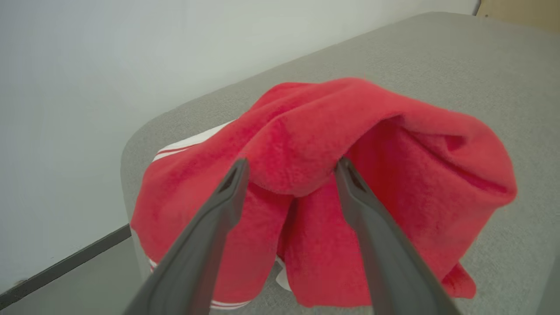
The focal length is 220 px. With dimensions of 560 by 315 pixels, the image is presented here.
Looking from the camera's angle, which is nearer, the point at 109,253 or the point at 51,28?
the point at 51,28

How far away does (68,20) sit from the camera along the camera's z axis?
288mm

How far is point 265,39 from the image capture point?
0.462m

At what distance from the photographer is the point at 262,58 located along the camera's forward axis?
486 mm

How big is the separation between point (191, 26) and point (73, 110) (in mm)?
257

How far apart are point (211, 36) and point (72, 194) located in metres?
0.469

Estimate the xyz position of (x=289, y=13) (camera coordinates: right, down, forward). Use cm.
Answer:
(2.1, -30.1, 45.4)

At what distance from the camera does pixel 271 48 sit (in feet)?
1.576

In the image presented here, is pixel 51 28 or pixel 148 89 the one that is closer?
pixel 51 28

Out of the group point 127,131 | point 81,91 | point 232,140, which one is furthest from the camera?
point 127,131

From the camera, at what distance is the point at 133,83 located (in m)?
0.393

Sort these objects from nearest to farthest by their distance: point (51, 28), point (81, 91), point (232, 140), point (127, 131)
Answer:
point (232, 140) < point (51, 28) < point (81, 91) < point (127, 131)

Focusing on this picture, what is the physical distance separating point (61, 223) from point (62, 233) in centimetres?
3.5

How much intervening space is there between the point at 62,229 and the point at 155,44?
20.37 inches

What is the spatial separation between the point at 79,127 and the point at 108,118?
5.0 centimetres

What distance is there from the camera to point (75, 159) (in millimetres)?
430

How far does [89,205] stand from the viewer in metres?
0.519

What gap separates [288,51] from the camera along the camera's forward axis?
0.505 m

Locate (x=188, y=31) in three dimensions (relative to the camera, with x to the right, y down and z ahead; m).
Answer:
(-0.162, -0.223, 0.382)

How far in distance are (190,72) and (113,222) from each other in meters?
0.467

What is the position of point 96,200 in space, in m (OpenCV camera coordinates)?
(-0.450, 0.110, 0.522)

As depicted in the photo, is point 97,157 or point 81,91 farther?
point 97,157

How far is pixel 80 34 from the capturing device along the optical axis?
30.7 cm
